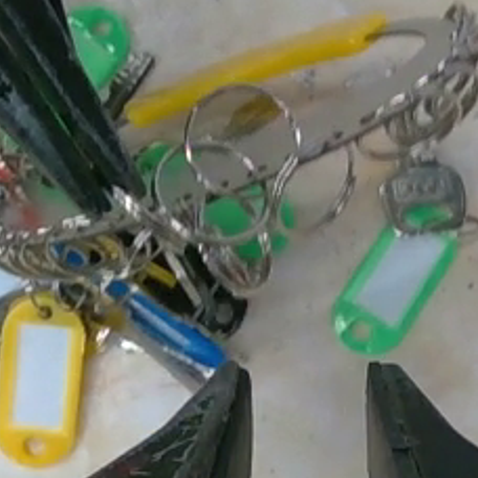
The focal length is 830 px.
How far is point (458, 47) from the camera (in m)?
0.170
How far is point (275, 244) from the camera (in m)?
0.243
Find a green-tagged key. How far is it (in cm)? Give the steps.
Location: (399, 273)
Endpoints: (350, 349), (425, 233)
Size in pixels = sqrt((425 - 350)^2 + (349 - 233)^2) = 138 px
Actual size: about 4.1 cm
Depth = focal length * actual size / size in pixels = 830 * 4.1 / 138 = 24.7 cm
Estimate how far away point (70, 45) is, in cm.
13.2
